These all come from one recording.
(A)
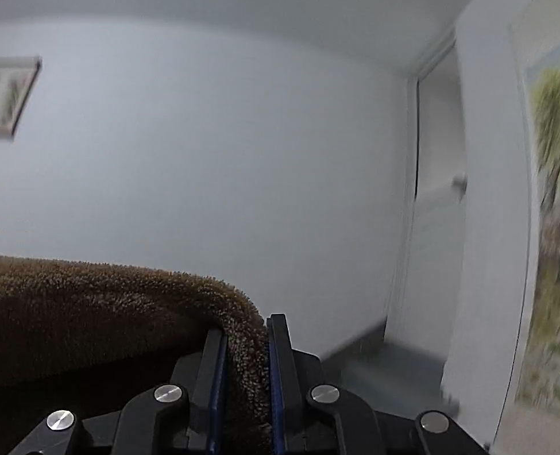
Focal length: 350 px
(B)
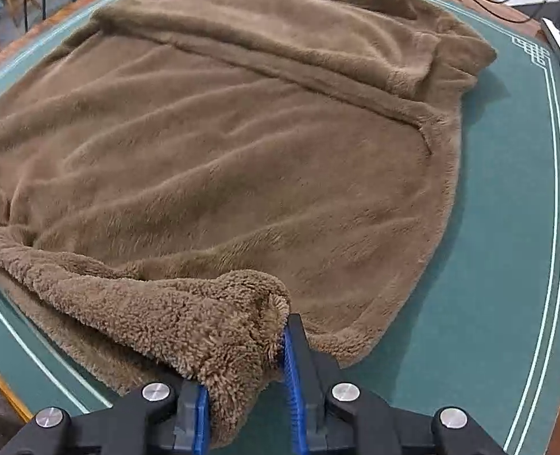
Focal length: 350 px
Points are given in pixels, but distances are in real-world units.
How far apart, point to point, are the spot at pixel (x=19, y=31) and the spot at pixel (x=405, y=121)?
3.41 m.
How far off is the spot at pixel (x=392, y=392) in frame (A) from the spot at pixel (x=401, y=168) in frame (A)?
1.54 m.
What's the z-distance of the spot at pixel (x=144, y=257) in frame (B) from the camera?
0.21 m.
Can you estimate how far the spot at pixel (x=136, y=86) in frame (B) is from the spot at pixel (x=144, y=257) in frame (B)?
0.18 m.
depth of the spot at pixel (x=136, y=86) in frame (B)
0.30 m.
